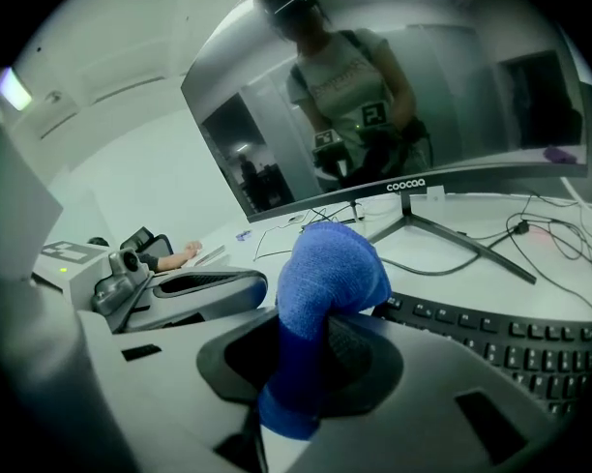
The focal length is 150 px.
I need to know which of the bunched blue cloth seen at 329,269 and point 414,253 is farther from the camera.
point 414,253
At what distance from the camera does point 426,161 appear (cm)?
approximately 11.3 cm
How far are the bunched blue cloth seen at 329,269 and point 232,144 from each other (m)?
approximately 0.266 m
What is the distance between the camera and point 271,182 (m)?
approximately 0.237 m
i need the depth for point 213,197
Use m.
approximately 1.853 m
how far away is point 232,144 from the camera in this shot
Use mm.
approximately 225 mm
